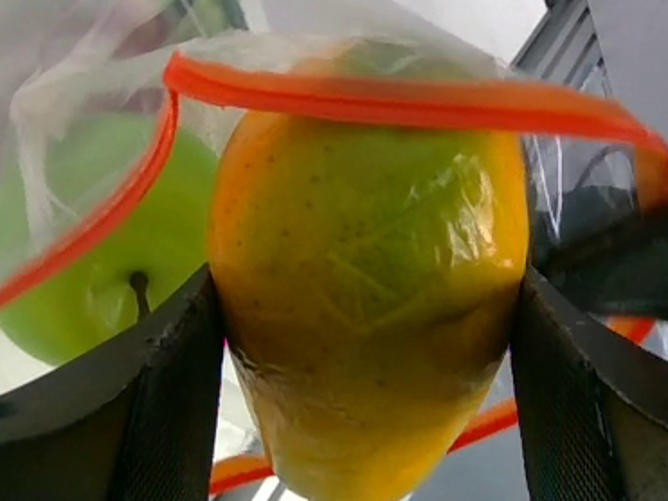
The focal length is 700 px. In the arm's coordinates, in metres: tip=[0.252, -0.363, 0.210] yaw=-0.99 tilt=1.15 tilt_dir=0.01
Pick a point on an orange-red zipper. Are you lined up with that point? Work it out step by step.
Orange-red zipper: at (393, 100)
Spot straight below the gripper: (13, 236)
Gap right in the image ~ -0.027 m (measured parallel to the ground, though from here the point appears right of the landing spot)
Gap up in the image ~ 0.031 m
Image right, in the arm's axes = (cos(yaw), sin(yaw)) = (cos(-0.99), sin(-0.99)) = (0.549, -0.836)
Image up, in the arm's axes = (-sin(yaw), cos(yaw)) = (0.836, 0.549)
Move = gap right * image right + gap up * image up = -0.027 * (0.549, -0.836) + 0.031 * (0.836, 0.549) = (0.011, 0.040) m
Goal = tip + move = (0.252, -0.363) + (0.011, 0.040) = (0.263, -0.323) m
Distance to move = sqrt(0.011**2 + 0.040**2) = 0.041 m
Lined up (within 0.02 m)? 0.041 >= 0.02, so no
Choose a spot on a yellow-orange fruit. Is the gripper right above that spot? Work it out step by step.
Yellow-orange fruit: at (366, 269)
Spot straight below the gripper: (13, 236)
Gap right in the image ~ -0.027 m (measured parallel to the ground, though from here the point appears right of the landing spot)
Gap up in the image ~ 0.005 m (measured parallel to the ground, though from here the point appears below the landing spot)
Image right, in the arm's axes = (cos(yaw), sin(yaw)) = (cos(-0.99), sin(-0.99)) = (0.549, -0.836)
Image up, in the arm's axes = (-sin(yaw), cos(yaw)) = (0.836, 0.549)
Move = gap right * image right + gap up * image up = -0.027 * (0.549, -0.836) + 0.005 * (0.836, 0.549) = (-0.011, 0.025) m
Goal = tip + move = (0.252, -0.363) + (-0.011, 0.025) = (0.241, -0.338) m
Distance to move = sqrt((-0.011)**2 + 0.025**2) = 0.027 m
Lined up (within 0.02 m)? 0.027 >= 0.02, so no
